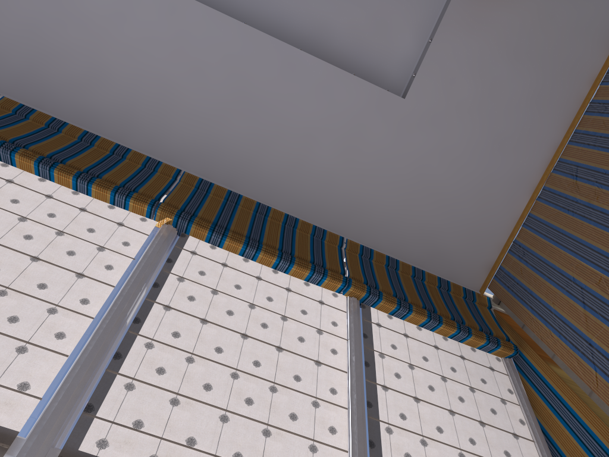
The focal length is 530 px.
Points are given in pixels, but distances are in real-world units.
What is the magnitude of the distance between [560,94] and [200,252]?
336 centimetres

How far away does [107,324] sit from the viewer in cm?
286

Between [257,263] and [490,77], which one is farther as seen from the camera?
[490,77]

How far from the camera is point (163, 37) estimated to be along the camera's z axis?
4.29 metres

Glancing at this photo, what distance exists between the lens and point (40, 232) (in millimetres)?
3282

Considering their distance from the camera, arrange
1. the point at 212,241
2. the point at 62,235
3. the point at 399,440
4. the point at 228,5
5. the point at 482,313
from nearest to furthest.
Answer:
the point at 399,440
the point at 62,235
the point at 212,241
the point at 228,5
the point at 482,313

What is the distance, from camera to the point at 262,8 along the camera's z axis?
14.7ft

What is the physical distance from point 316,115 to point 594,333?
8.85ft

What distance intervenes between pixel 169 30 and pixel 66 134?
1.19m

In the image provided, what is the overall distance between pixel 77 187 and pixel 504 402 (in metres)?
3.46

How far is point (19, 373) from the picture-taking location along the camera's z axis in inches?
96.3

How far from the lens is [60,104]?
4.38m

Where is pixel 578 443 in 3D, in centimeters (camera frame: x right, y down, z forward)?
(169, 135, 340)

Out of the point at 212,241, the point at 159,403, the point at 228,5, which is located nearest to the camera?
the point at 159,403

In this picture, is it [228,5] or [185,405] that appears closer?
[185,405]

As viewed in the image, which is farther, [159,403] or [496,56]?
[496,56]

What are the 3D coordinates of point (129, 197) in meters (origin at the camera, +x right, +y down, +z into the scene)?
(-1.32, -0.26, 3.75)

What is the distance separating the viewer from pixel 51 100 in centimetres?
437

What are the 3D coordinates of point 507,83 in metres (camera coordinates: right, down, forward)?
(1.65, -1.30, 4.55)

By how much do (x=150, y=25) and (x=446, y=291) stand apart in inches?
135

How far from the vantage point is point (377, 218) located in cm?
481

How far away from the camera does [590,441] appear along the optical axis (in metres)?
3.32

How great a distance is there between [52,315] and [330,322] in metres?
1.82
